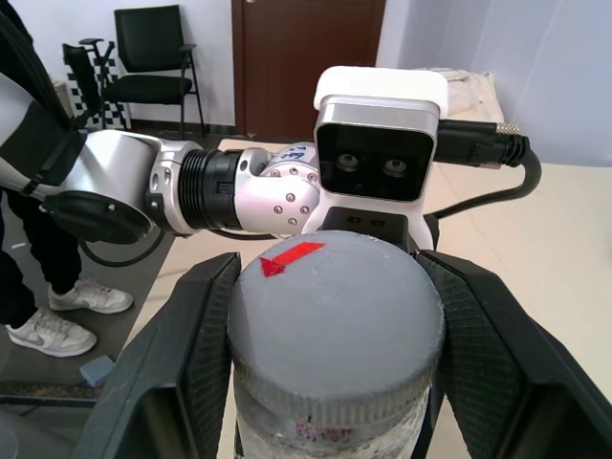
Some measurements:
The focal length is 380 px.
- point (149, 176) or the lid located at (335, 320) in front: the lid located at (335, 320)
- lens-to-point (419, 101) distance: 12.2cm
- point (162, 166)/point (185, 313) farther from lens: point (162, 166)
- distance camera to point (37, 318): 106.7cm
